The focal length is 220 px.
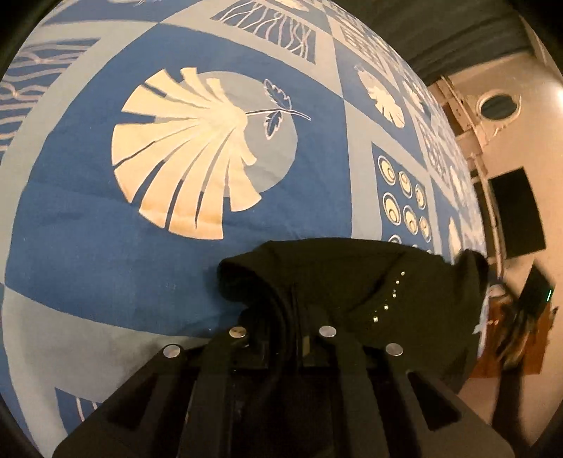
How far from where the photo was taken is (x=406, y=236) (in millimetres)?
224

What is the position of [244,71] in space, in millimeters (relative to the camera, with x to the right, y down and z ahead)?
(-37, -161, 165)

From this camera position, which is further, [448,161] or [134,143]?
[448,161]

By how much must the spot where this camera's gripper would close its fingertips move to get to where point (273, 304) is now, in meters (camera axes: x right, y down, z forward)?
(-0.004, -0.003, -0.036)

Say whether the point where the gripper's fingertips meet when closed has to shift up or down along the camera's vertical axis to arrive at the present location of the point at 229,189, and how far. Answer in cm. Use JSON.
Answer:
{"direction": "up", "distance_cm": 6.3}

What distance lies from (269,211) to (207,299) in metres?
0.067

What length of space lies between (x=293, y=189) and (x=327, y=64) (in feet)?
0.907

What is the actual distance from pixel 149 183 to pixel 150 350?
90mm

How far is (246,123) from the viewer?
149 mm

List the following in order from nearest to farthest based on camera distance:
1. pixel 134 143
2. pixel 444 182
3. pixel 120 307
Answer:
pixel 120 307
pixel 134 143
pixel 444 182

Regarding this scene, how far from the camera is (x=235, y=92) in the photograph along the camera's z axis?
0.152 m

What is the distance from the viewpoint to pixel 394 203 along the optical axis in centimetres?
22.6

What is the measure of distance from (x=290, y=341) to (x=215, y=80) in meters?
0.198

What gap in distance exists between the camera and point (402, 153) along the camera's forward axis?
29.1 cm

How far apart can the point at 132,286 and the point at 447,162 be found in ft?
2.668

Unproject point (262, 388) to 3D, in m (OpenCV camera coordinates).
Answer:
(-0.007, 0.056, 0.063)

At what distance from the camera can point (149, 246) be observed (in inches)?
3.79

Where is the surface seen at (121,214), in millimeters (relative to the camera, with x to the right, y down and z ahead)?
(-85, -11, 91)

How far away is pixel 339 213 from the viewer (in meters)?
0.169

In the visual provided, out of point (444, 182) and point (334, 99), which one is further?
point (444, 182)

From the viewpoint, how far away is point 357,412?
4.1 centimetres

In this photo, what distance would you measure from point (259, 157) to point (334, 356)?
13.1 cm

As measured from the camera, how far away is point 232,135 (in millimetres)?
140

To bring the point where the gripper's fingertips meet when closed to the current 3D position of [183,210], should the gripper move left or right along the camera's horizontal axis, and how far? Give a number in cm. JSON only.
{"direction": "left", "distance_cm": 5.5}

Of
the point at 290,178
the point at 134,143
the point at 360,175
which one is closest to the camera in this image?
the point at 134,143

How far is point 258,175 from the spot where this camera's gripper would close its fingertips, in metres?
0.077

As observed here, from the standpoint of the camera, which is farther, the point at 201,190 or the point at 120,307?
the point at 201,190
